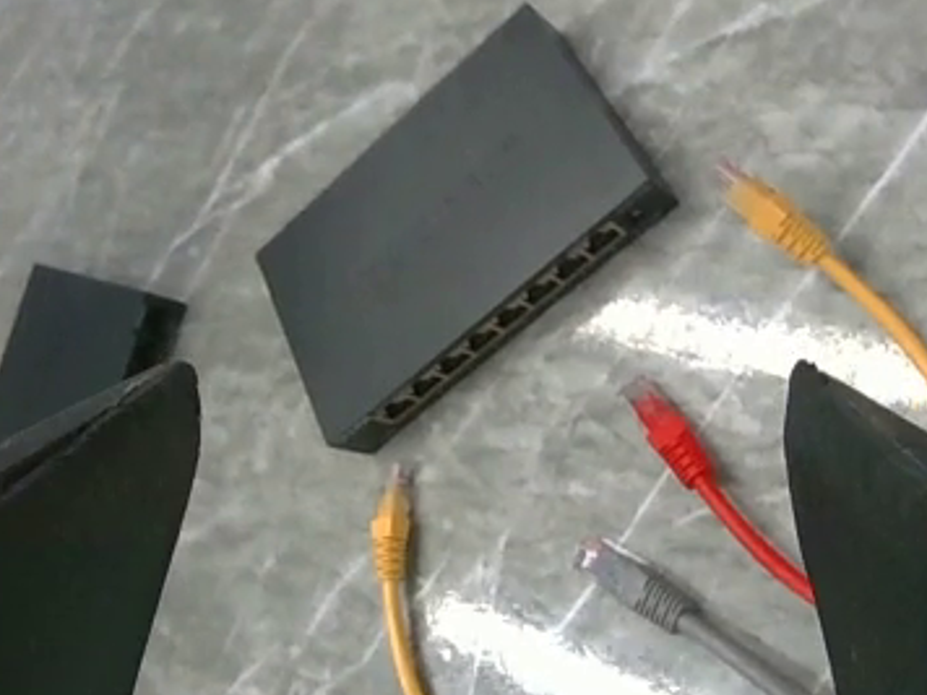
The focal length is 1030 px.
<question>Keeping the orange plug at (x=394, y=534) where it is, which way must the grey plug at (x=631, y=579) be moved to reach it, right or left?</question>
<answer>left</answer>
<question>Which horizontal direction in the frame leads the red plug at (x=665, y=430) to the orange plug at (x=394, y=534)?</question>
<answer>left</answer>
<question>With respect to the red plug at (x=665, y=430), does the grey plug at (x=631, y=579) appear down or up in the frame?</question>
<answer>down</answer>
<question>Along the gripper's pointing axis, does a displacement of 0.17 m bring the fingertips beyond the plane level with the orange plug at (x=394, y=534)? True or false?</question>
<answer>true</answer>
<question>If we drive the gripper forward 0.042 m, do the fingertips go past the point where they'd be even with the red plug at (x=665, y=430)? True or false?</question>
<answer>false</answer>
